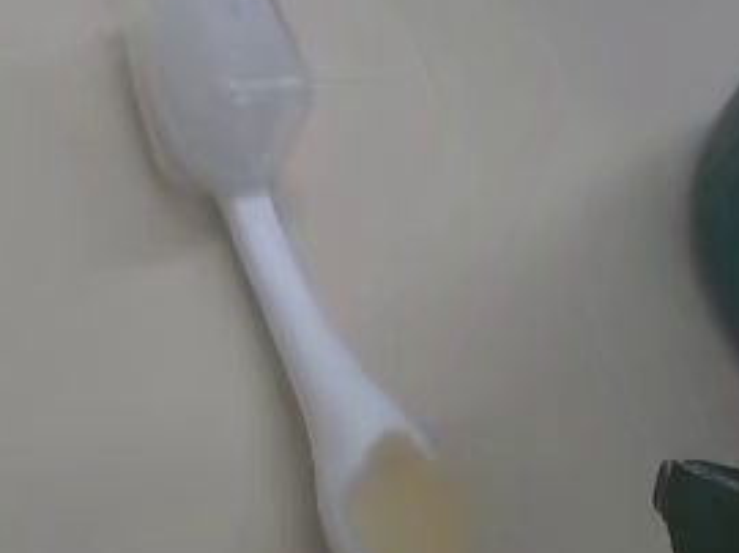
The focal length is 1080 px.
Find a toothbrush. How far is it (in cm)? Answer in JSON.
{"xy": [220, 72], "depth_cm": 13.6}
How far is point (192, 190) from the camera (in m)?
0.141
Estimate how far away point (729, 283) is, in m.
0.141
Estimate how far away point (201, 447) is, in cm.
12.7
